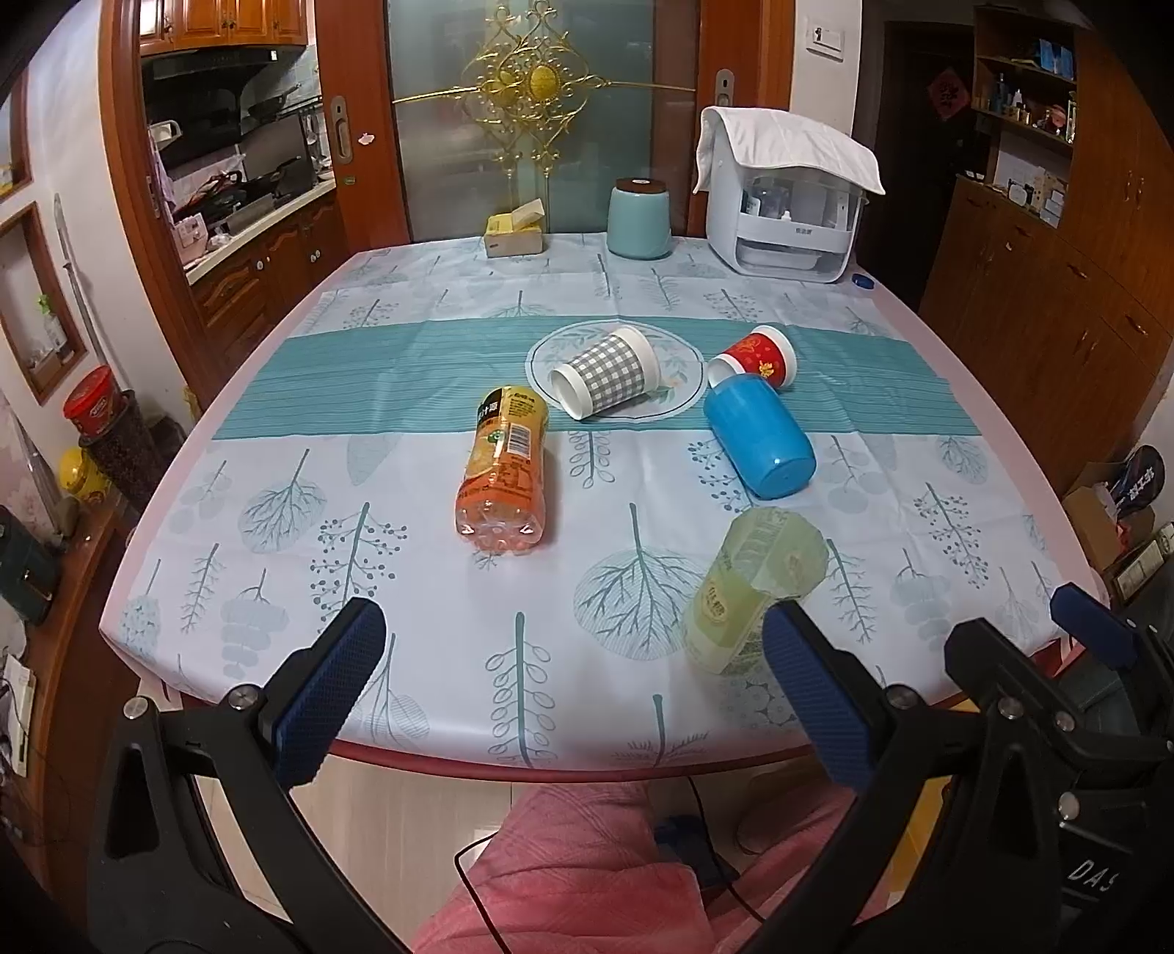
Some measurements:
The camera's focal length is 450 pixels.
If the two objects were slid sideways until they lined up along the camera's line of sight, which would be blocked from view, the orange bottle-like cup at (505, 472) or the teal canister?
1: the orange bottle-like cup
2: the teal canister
2
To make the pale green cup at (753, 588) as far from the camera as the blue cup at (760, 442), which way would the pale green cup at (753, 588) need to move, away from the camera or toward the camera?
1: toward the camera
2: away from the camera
2
